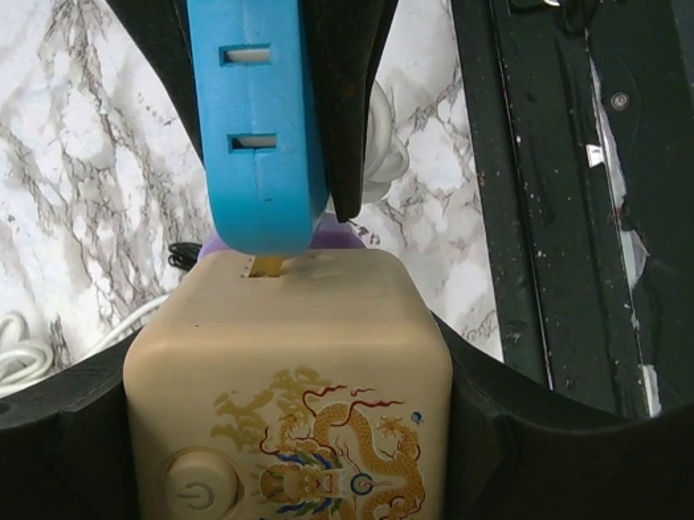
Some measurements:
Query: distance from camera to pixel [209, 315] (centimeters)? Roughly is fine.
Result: around 9 cm
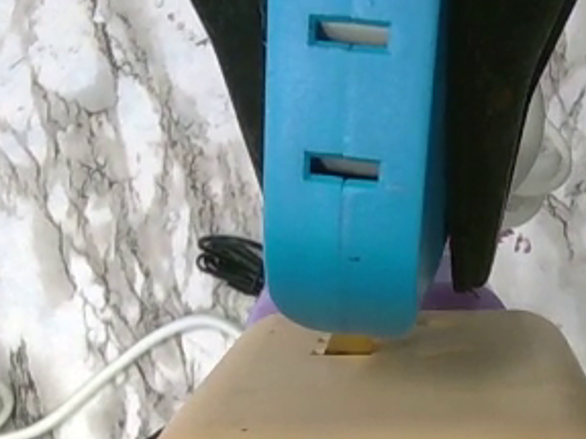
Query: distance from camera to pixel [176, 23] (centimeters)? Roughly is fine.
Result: around 47 cm
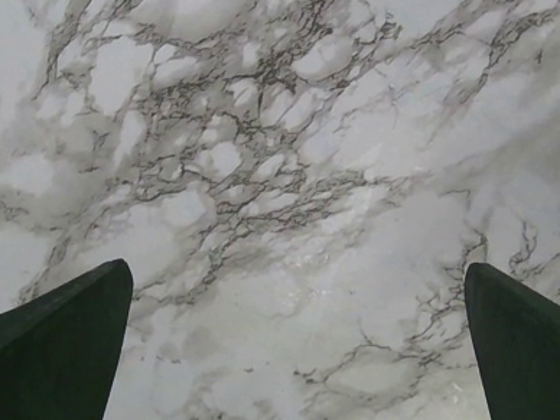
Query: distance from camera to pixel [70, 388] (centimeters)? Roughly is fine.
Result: around 12 cm
